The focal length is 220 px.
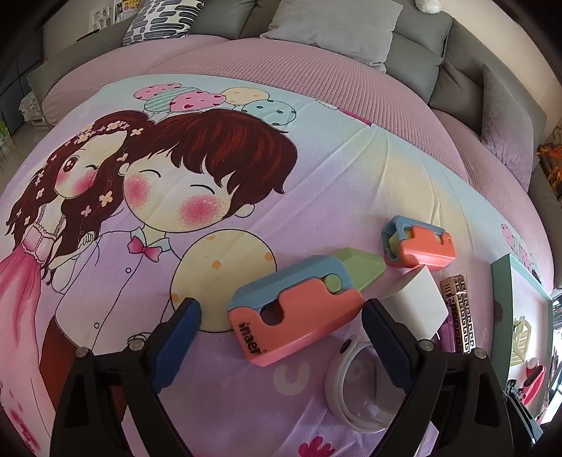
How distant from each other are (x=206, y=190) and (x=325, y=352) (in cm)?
12.8

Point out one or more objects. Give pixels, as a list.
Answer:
- white ring [355, 390]

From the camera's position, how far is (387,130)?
0.256 m

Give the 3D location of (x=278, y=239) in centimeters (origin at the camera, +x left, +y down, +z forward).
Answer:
(0.1, -0.2, 13.5)

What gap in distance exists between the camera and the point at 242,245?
0.428ft

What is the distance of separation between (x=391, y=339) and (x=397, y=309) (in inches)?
1.72

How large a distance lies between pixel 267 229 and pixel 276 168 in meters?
0.054

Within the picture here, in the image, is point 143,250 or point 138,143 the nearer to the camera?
point 143,250

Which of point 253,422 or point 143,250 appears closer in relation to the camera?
point 253,422

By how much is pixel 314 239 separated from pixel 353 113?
0.249m

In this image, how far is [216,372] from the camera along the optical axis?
9.6 centimetres

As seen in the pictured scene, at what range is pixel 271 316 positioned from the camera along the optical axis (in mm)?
102

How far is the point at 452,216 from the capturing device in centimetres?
18.4

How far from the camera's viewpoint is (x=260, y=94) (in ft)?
0.720

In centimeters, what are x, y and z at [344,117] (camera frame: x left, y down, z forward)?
(-8.0, -15.5, 22.9)

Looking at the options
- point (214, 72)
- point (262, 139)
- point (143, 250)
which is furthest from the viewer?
point (214, 72)

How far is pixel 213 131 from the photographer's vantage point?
0.168m

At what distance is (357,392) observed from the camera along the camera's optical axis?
0.330 ft
